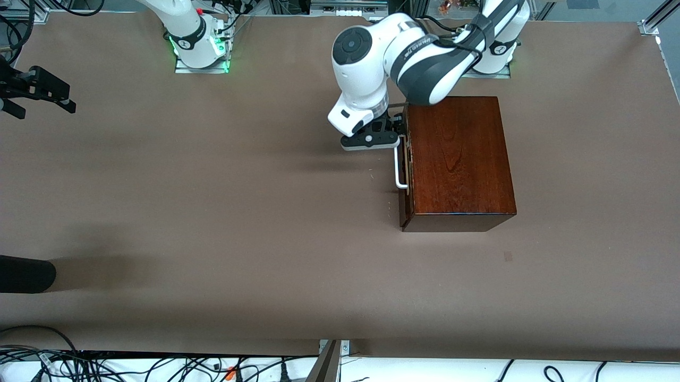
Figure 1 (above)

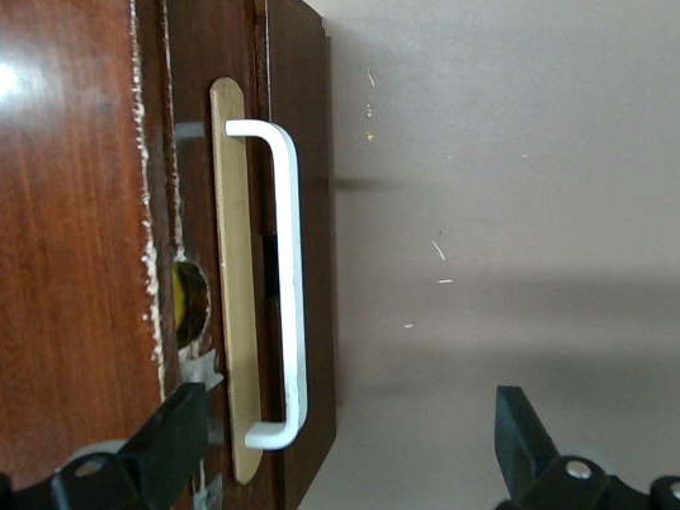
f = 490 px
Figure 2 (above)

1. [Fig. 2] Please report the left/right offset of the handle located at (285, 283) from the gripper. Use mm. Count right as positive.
-37
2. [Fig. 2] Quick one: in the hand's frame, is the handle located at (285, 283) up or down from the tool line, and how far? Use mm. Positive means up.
22
